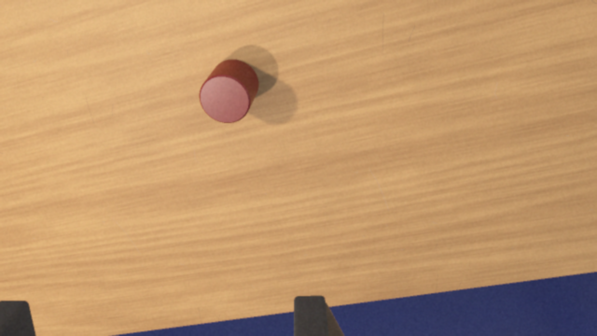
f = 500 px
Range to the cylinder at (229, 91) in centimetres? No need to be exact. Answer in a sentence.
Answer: From the lens, the cylinder at (229, 91) is about 41 centimeters away.
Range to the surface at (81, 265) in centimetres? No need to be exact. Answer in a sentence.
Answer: From the lens, the surface at (81, 265) is about 59 centimeters away.
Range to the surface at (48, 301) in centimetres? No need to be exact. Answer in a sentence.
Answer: From the lens, the surface at (48, 301) is about 63 centimeters away.
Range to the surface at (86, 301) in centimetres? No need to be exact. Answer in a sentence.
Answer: From the lens, the surface at (86, 301) is about 62 centimeters away.
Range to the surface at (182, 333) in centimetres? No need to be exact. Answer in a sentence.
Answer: From the lens, the surface at (182, 333) is about 94 centimeters away.
